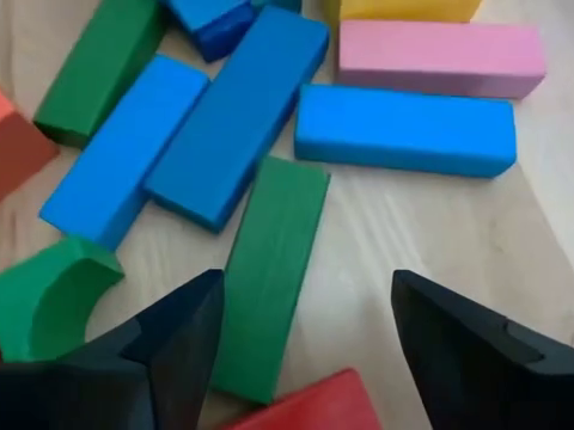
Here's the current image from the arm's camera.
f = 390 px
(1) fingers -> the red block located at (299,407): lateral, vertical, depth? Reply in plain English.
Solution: 0.003 m to the left, 0.040 m down and 0.006 m back in the hand's frame.
